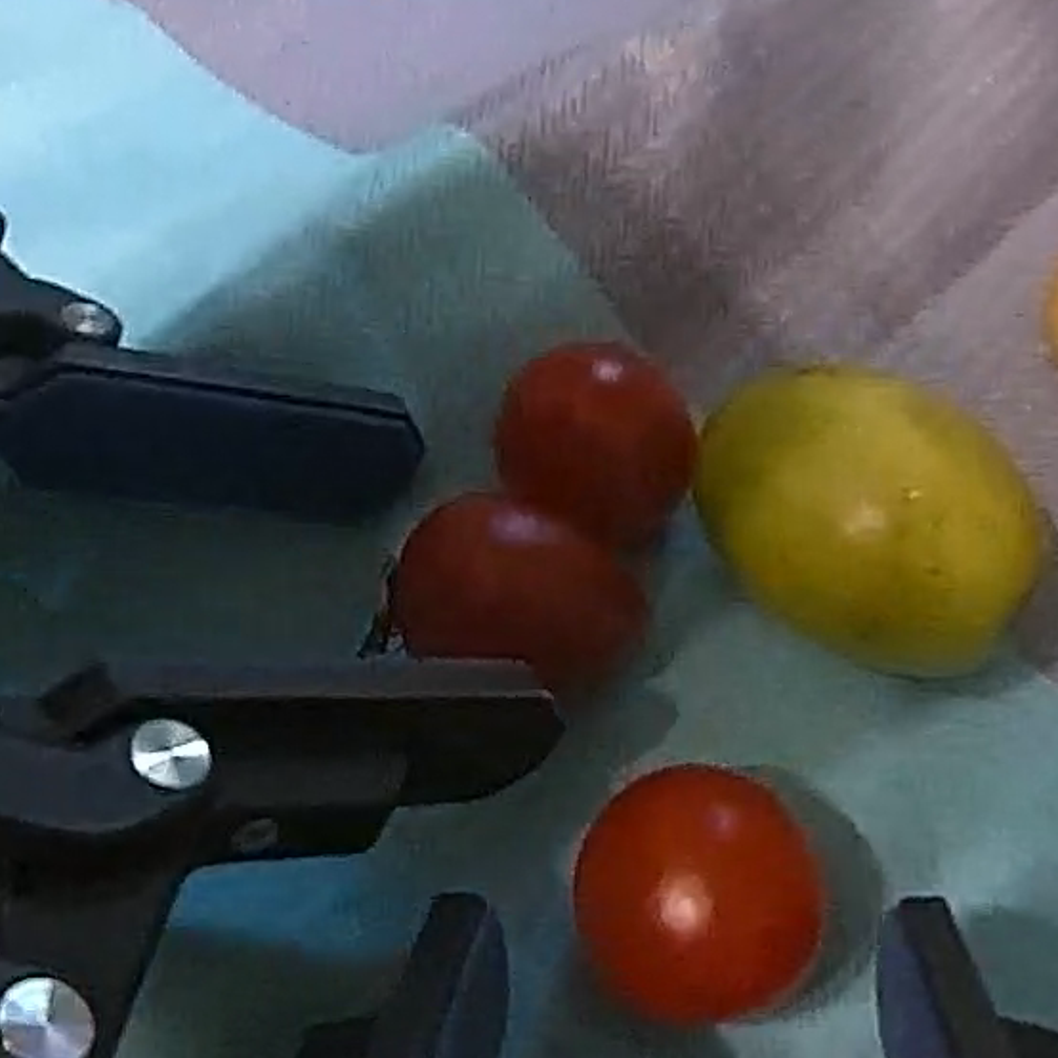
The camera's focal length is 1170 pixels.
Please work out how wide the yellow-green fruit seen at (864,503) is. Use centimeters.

approximately 4.4 cm

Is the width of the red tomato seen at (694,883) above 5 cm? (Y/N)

N

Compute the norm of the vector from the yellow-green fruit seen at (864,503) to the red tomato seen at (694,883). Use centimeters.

approximately 4.7 cm

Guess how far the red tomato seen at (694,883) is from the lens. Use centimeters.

approximately 11.9 cm

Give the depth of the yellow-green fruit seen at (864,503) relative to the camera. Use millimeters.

approximately 132 mm

